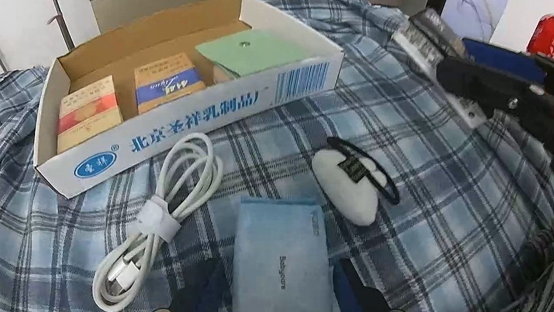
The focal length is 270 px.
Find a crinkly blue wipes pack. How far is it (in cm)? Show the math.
Position in the image: (282, 288)
Edges: (230, 289), (332, 283)
Span in pixels = √((332 - 230)² + (289 - 283)²) = 102 px
Physical span ≈ 4.4 cm
Distance = focal length × physical span / span in pixels = 270 × 4.4 / 102 = 11.6 cm
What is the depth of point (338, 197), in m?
0.132
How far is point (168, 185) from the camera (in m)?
0.147
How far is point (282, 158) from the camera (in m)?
0.175
